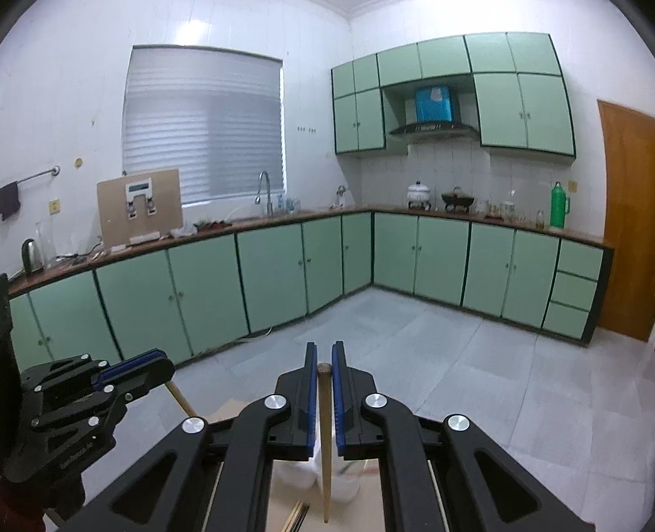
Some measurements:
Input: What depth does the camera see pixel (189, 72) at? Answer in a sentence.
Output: It's about 1.48 m away.
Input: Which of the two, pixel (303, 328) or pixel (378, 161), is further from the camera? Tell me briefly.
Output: Farther: pixel (378, 161)
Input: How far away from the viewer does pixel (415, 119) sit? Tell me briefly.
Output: 2.41 m.
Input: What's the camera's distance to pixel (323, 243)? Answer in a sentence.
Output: The depth is 2.05 m.
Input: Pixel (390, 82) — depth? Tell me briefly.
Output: Estimated at 2.03 m.
